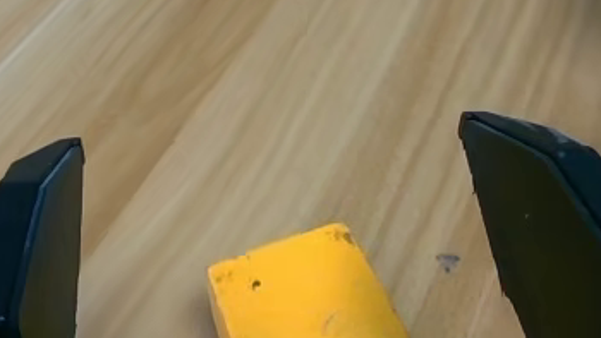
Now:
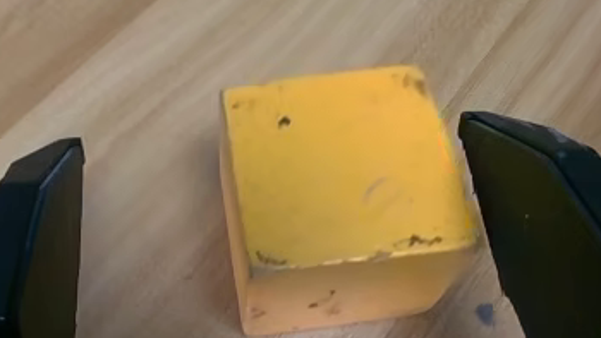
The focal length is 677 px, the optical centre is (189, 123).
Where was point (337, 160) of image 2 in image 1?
[299, 306]
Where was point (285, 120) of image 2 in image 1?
[256, 283]
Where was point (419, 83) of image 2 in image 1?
[347, 235]
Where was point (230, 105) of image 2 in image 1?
[215, 279]
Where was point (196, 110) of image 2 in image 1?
[186, 277]
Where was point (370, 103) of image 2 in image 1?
[314, 257]
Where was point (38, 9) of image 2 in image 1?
hidden
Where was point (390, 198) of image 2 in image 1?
[342, 327]
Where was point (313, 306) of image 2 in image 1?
out of view
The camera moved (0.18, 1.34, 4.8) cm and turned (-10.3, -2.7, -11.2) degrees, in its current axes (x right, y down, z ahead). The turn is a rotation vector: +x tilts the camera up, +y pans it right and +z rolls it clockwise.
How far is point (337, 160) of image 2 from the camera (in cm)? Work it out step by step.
Same point in image 1: (299, 306)
Lens distortion: small
Corrected for the turn = (299, 306) rotated by (10.3, 2.7, 11.2) degrees = (302, 202)
Parallax in y = 202 - 160 = 42 px
Pixels from centre = 202 - 123 = 79 px
Depth = (focal length * move down - pixels from centre * move ahead) / parallax = (677 * 1.34 - 79 * 4.8) / 42 = (907.18 - 379.2) / 42 = 527.98 / 42 = 12.6 cm
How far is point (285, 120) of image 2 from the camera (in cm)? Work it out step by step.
Same point in image 1: (256, 283)
Lens distortion: small
Corrected for the turn = (256, 283) rotated by (10.3, 2.7, 11.2) degrees = (266, 172)
Parallax in y = 172 - 120 = 52 px
Pixels from centre = 172 - 123 = 49 px
Depth = (focal length * move down - pixels from centre * move ahead) / parallax = (677 * 1.34 - 49 * 4.8) / 52 = (907.18 - 235.2) / 52 = 671.98 / 52 = 12.9 cm
